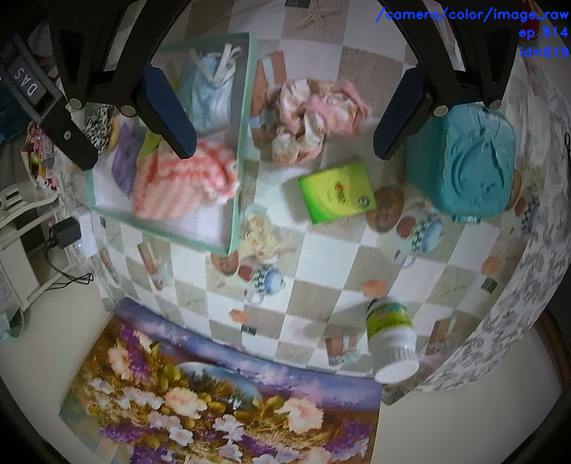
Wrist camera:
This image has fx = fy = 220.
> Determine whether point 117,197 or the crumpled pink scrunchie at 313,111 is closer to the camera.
Looks like the crumpled pink scrunchie at 313,111.
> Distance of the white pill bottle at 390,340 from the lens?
Around 18.8 cm.
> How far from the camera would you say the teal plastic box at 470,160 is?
About 9.9 cm.
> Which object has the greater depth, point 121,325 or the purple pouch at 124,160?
Point 121,325 is more distant.
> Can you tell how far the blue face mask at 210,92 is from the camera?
I'd estimate 17.8 cm.
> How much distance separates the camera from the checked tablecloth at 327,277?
Approximately 25.7 cm.
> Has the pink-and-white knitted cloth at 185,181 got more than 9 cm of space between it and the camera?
Yes.
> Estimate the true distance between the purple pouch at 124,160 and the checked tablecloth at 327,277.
My estimate is 30.4 cm.
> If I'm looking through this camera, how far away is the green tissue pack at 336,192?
Maybe 19.3 cm.
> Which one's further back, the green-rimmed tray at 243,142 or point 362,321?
Probably point 362,321.
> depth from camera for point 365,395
The camera is 29.9 cm from point 365,395.
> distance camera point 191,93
The depth is 17.7 cm.
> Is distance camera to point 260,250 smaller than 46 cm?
Yes.
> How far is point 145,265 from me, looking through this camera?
Approximately 32.1 cm.
